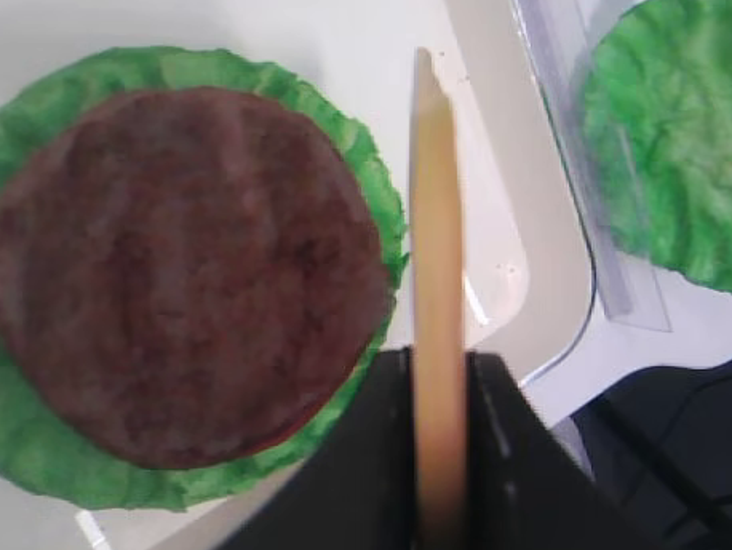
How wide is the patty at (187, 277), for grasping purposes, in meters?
0.085

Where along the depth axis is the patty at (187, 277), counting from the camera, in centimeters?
18.1

